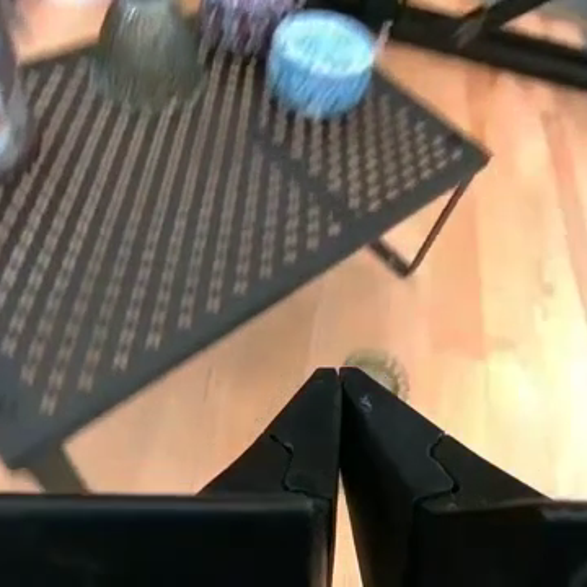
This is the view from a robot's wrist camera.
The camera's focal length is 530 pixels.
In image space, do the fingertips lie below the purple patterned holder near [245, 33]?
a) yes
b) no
a
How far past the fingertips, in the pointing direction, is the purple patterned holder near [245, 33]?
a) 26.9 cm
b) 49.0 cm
a
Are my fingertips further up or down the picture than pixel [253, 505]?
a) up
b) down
a
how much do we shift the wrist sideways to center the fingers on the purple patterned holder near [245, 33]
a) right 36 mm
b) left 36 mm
b
